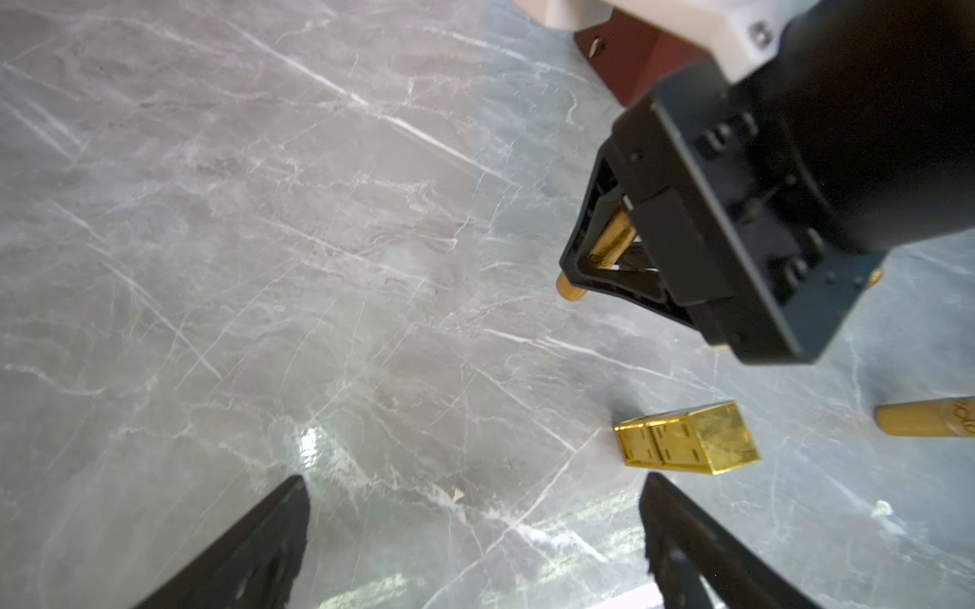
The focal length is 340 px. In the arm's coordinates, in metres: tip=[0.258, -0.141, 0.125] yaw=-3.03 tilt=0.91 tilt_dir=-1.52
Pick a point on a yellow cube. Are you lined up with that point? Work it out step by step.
Yellow cube: pixel (699, 440)
Where the gripper would land if lowered vertically: (462, 480)
Gap right in the image ≈ 0.092 m
Gap up in the image ≈ 0.015 m
Image right, in the arm's axes = (cos(yaw), sin(yaw)) = (cos(-3.03), sin(-3.03)) = (-0.994, -0.111)
Image up, in the arm's axes = (-sin(yaw), cos(yaw)) = (0.111, -0.994)
Move = gap right × image right + gap up × image up = 0.092 × (-0.994, -0.111) + 0.015 × (0.111, -0.994) = (-0.090, -0.025) m
Target = tip + move = (0.258, -0.141) + (-0.090, -0.025) = (0.168, -0.166) m
Length of the move = √((-0.090)² + (-0.025)²) = 0.093 m
Lined up (within 0.02 m)? 0.093 ≥ 0.02, so no
